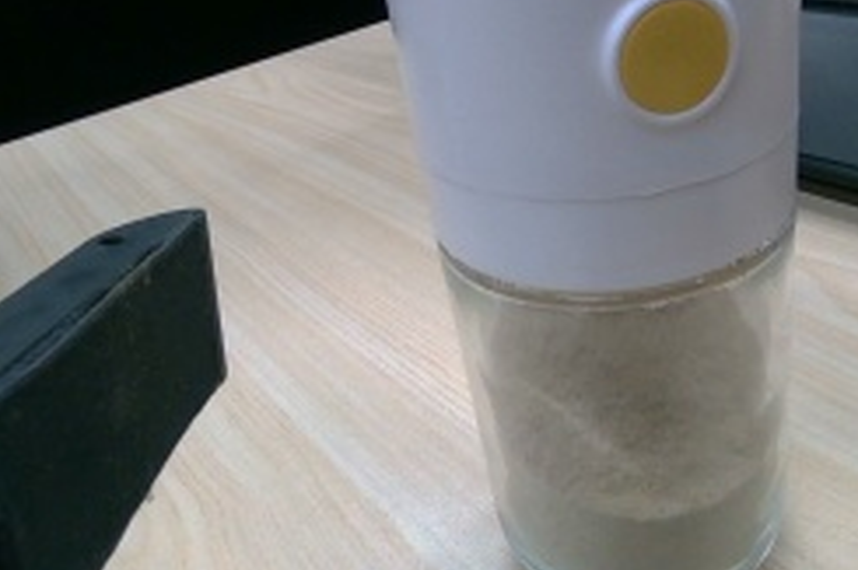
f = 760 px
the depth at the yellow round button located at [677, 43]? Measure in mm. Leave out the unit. 84
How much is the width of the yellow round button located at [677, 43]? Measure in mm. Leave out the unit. 13
